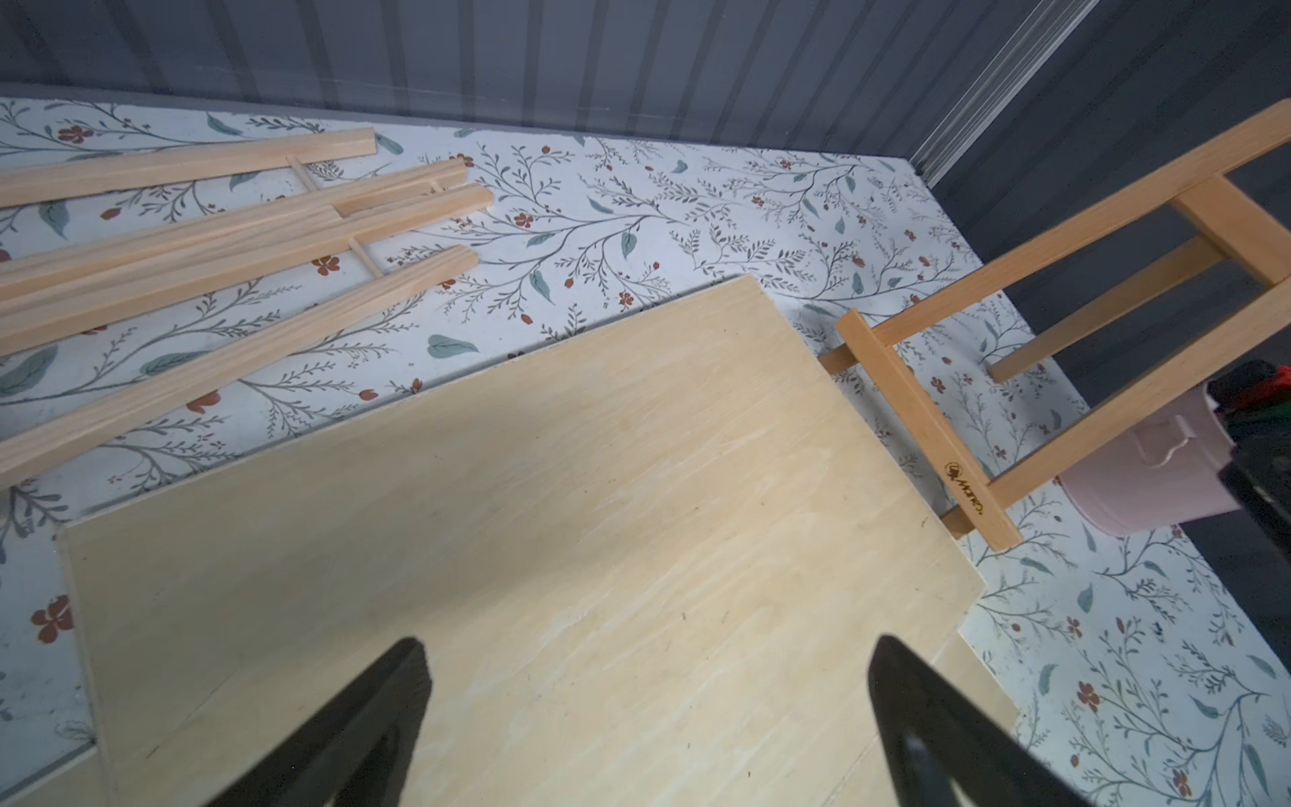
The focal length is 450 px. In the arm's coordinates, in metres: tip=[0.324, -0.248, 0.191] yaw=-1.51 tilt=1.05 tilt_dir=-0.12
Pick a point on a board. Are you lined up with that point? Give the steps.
Board: at (647, 539)
Spot straight below the gripper: (550, 684)
Offset right in the picture ≈ 0.053 m
Offset up in the picture ≈ 0.073 m
Picture right, in the arm's axes = (cos(yaw), sin(yaw)) = (cos(-1.51), sin(-1.51)) = (0.061, -0.998)
Picture up, in the arm's axes = (-sin(yaw), cos(yaw)) = (0.998, 0.061)
Move = offset right × picture right + offset up × picture up = 0.053 × (0.061, -0.998) + 0.073 × (0.998, 0.061) = (0.076, -0.048) m
New position = tip + move = (0.324, -0.248) + (0.076, -0.048) = (0.400, -0.296) m
Length of the move = √(0.076² + (-0.048)²) = 0.090 m
Lined up (within 0.02 m)? 0.090 ≥ 0.02, so no
